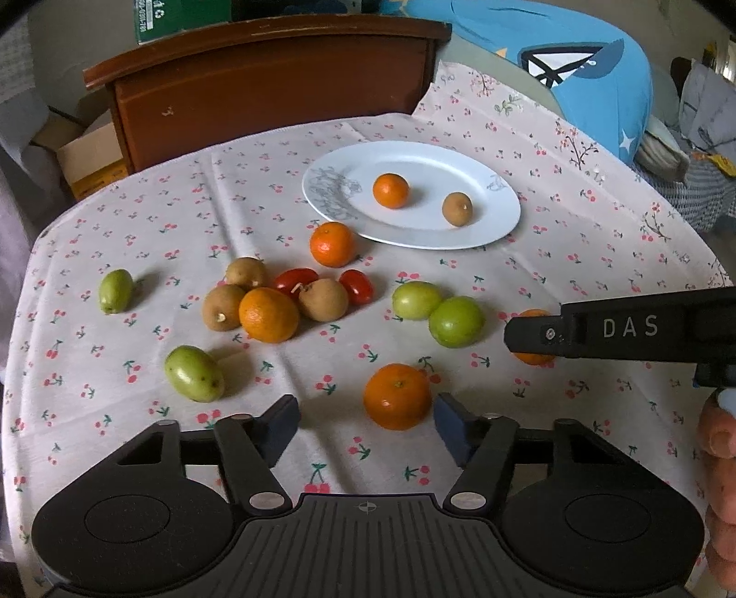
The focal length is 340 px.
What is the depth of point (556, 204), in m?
0.327
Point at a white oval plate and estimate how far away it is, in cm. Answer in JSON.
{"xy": [488, 230], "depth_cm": 26.2}
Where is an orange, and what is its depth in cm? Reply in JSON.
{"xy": [397, 396], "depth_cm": 14.9}
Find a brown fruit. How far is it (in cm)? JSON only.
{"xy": [457, 208], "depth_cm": 25.9}
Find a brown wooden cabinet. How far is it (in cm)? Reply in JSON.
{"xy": [276, 83], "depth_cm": 34.9}
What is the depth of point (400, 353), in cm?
19.5
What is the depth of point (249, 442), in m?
0.085
